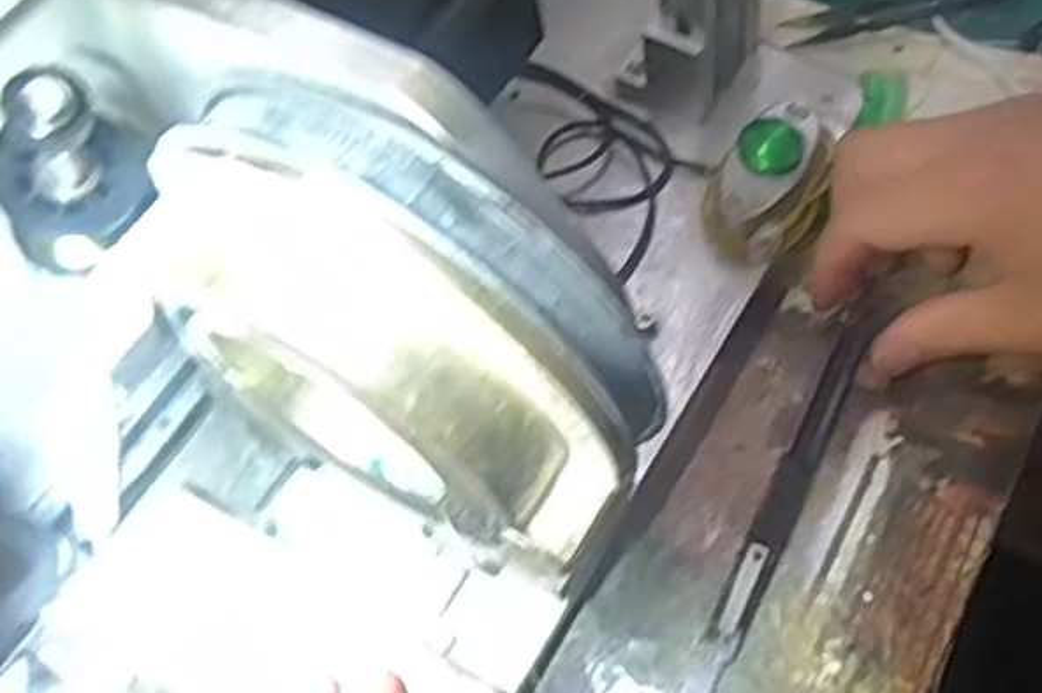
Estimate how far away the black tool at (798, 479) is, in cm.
36.1
